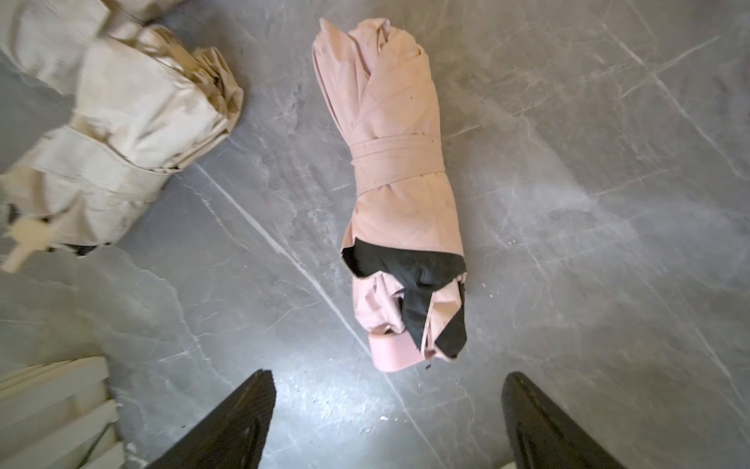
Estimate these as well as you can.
The umbrella at pixel x=402, y=249 lies ahead of the gripper tips, along the gripper axis, by 6 centimeters.
Going by the hand-eye camera, the hand must shift toward the umbrella at pixel x=402, y=249 up.
Seen from the wrist camera, the umbrella at pixel x=402, y=249 is offset from the fingertips by 1 centimeter to the right.
